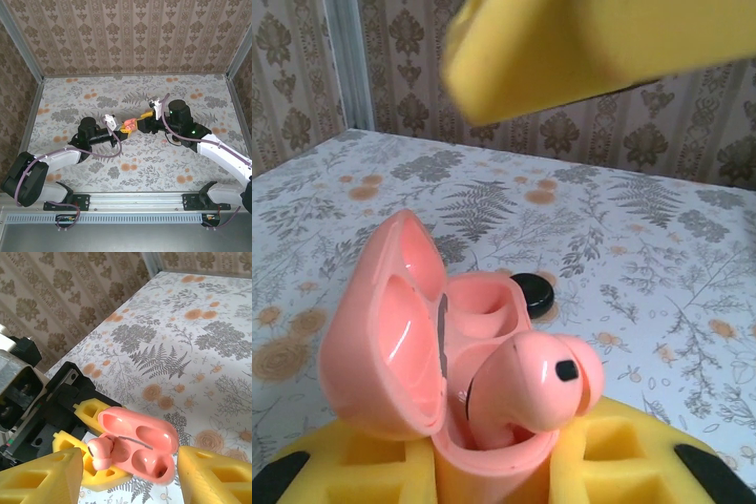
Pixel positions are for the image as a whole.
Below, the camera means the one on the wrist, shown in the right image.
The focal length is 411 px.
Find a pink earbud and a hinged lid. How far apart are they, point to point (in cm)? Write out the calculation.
Pink earbud: at (538, 380), depth ≈ 5.4 cm
Hinged lid: at (391, 314), depth ≈ 6.5 cm
Difference across the image ≈ 2.3 cm
Depth difference = 6.5 - 5.4 = 1.1 cm
Total distance = √(difference across the image² + depth difference²) = √(2.3² + 1.1²) = 2.5 cm
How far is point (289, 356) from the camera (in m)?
0.33
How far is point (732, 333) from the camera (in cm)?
35.3
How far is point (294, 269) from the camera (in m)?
0.42
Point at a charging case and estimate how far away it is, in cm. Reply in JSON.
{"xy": [480, 301], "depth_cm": 10.5}
